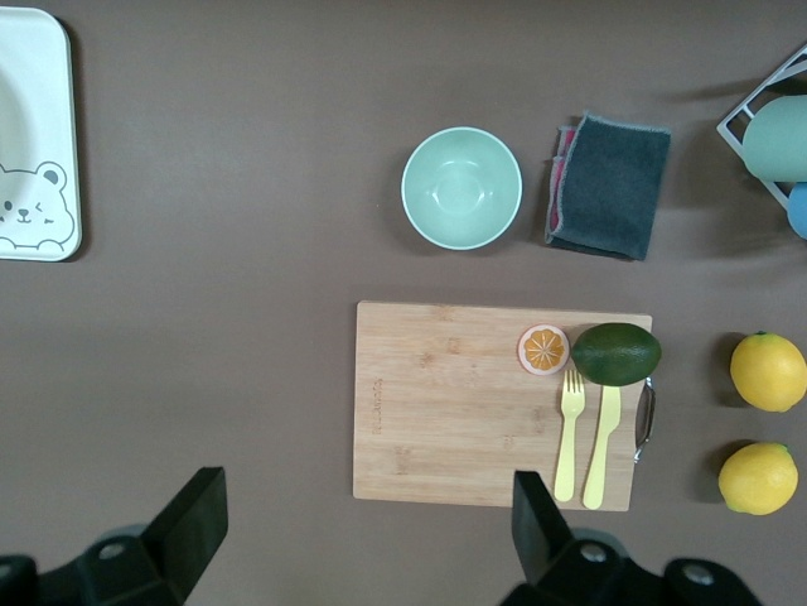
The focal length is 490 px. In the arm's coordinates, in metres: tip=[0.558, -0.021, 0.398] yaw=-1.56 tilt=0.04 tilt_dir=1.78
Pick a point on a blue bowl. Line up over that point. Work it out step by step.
Blue bowl: at (460, 183)
Going straight down, the gripper lands at: (408, 315)
Offset right in the image: about 0.058 m
Offset up in the image: about 0.142 m
Image right, in the arm's axes = (cos(yaw), sin(yaw)) = (cos(-1.56), sin(-1.56)) = (0.011, -1.000)
Image up, in the arm's axes = (-sin(yaw), cos(yaw)) = (1.000, 0.011)
Move = offset right * image right + offset up * image up = 0.058 * (0.011, -1.000) + 0.142 * (1.000, 0.011) = (0.143, -0.056) m
New position = tip + move = (0.558, -0.021) + (0.143, -0.056) = (0.701, -0.077) m
Length of the move = sqrt(0.143^2 + (-0.056)^2) = 0.154 m
Lined up before the move (within 0.02 m)? 0.154 >= 0.02, so no
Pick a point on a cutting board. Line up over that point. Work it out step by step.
Cutting board: at (452, 415)
Going straight down, the gripper lands at: (408, 315)
Offset right in the image: about 0.049 m
Offset up in the image: about -0.118 m
Image right, in the arm's axes = (cos(yaw), sin(yaw)) = (cos(-1.56), sin(-1.56)) = (0.011, -1.000)
Image up, in the arm's axes = (-sin(yaw), cos(yaw)) = (1.000, 0.011)
Move = offset right * image right + offset up * image up = 0.049 * (0.011, -1.000) + (-0.118) * (1.000, 0.011) = (-0.117, -0.050) m
New position = tip + move = (0.558, -0.021) + (-0.117, -0.050) = (0.441, -0.071) m
Length of the move = sqrt((-0.117)^2 + (-0.050)^2) = 0.127 m
Lined up before the move (within 0.02 m)? 0.127 >= 0.02, so no
